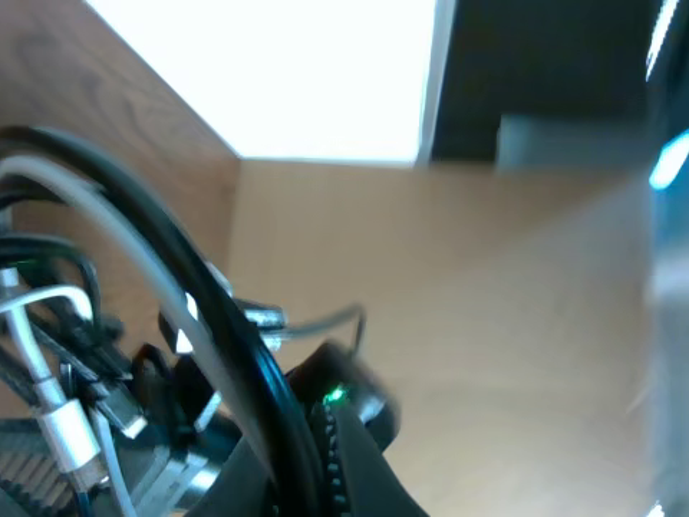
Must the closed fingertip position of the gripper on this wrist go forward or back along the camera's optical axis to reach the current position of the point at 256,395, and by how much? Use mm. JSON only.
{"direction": "back", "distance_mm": 28}

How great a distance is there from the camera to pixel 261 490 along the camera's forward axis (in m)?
0.062

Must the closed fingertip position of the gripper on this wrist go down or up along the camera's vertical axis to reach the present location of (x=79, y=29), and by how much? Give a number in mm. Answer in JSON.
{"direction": "up", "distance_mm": 272}

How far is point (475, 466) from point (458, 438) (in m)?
0.055

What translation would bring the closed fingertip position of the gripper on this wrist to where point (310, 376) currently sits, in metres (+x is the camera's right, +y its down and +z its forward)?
(-0.011, 0.035, 0.175)

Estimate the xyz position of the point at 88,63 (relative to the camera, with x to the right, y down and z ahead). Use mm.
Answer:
(-276, -210, 479)

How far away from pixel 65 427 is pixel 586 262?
2.898 ft

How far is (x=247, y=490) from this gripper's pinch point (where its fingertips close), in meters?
0.035

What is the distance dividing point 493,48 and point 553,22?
7.7cm

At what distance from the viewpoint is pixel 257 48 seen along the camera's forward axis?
1.821 ft

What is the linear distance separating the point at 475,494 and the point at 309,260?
0.521m

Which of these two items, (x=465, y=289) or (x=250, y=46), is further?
(x=465, y=289)

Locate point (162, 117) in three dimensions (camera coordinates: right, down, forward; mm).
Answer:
(-256, -199, 636)

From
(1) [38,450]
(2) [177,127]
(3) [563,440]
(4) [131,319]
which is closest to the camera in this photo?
(1) [38,450]

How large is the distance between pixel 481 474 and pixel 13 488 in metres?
0.835

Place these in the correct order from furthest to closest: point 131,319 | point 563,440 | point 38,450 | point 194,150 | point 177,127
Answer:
point 563,440, point 194,150, point 177,127, point 131,319, point 38,450

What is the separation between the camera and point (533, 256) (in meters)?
0.878

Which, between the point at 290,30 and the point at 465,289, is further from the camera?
the point at 465,289

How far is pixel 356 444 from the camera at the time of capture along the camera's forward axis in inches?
2.89

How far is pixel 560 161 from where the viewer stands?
891mm

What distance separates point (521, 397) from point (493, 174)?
1.344ft

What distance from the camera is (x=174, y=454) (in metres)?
0.194

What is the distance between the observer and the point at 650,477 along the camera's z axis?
2.709 feet

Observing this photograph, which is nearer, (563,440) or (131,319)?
(131,319)

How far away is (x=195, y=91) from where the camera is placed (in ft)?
2.197

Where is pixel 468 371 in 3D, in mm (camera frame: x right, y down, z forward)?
(225, 206, 872)

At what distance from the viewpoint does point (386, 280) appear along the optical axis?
2.942 ft
